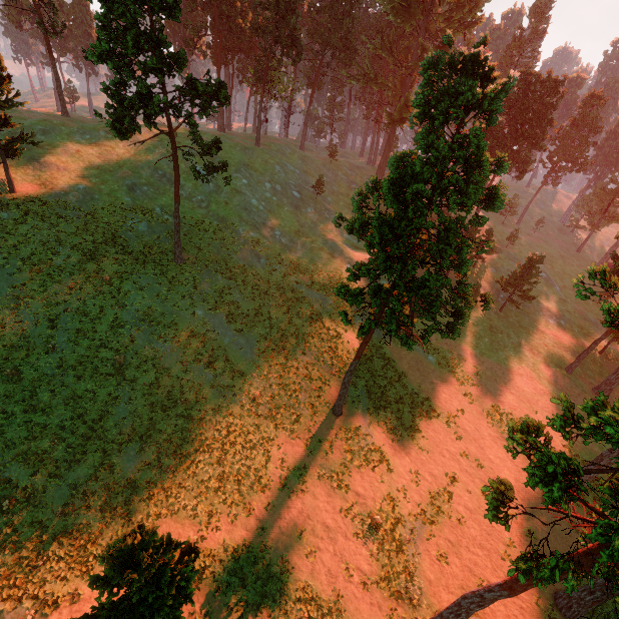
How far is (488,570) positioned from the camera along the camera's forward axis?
67.9ft

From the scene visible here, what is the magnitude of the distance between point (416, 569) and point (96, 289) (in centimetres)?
3087

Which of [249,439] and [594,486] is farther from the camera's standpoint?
[594,486]

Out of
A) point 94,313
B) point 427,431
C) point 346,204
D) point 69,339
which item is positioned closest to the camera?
point 69,339

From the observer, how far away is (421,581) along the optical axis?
1947cm

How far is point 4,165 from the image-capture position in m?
28.0

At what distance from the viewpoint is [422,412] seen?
95.6 ft

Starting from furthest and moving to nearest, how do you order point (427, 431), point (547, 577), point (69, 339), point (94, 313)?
point (427, 431) → point (94, 313) → point (69, 339) → point (547, 577)

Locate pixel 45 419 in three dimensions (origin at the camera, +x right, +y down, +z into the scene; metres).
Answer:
(-16.47, 6.85, 20.15)

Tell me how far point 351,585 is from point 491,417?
19.3 m

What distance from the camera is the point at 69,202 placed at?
31298mm

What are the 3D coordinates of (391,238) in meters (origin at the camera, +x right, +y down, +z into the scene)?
(3.82, -3.30, 14.95)

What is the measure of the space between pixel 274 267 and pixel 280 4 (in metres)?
33.0

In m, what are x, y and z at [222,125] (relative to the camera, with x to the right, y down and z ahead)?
(-15.54, -33.03, 57.60)

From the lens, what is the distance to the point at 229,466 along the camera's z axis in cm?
2210

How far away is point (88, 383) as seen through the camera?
22.4m

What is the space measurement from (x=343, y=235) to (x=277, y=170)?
45.8ft

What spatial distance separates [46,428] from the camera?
19.9 meters

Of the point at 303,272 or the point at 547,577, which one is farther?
the point at 303,272

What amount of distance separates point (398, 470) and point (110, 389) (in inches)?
861

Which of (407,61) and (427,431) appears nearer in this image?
(427,431)

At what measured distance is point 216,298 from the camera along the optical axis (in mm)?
30886

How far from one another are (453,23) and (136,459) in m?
65.2
